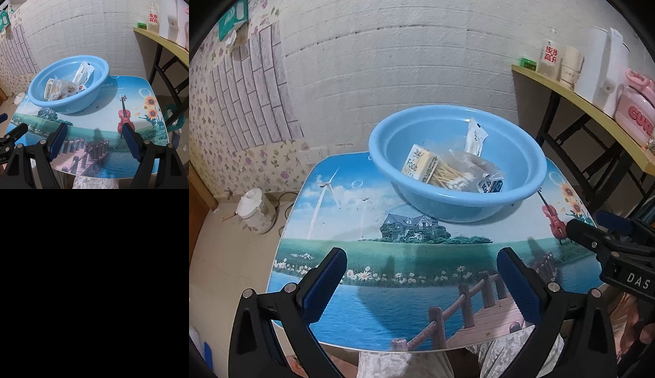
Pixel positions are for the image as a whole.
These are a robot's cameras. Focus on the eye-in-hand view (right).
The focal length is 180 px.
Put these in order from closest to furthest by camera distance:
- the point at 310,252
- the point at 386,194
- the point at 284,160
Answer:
the point at 310,252 < the point at 386,194 < the point at 284,160

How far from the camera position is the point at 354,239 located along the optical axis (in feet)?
0.756

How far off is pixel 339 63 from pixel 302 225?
22.83 inches

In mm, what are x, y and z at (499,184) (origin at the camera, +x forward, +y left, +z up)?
(238, -111, 17)

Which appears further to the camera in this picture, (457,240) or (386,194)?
(386,194)

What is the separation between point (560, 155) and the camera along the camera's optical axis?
49.6 centimetres

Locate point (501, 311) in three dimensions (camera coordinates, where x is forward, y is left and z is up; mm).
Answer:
(163, -94, -133)

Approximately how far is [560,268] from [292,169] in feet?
3.757

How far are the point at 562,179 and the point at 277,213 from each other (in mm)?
1414

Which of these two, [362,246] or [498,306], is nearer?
[498,306]

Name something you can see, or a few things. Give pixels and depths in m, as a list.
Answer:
- white sachet [476, 139]: 0.289 m
- picture-printed worktop [369, 305]: 0.171 m
- yellow box [419, 162]: 0.225 m
- blue plastic basin [457, 162]: 0.227 m

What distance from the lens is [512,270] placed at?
85 mm

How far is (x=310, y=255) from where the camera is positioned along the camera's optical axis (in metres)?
0.208

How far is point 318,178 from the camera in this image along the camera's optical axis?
12.58 inches

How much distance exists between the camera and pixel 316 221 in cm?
24.8

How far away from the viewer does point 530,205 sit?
10.80 inches

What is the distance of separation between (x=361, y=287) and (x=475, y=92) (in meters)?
0.707

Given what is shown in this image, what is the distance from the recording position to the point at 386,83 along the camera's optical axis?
0.548m
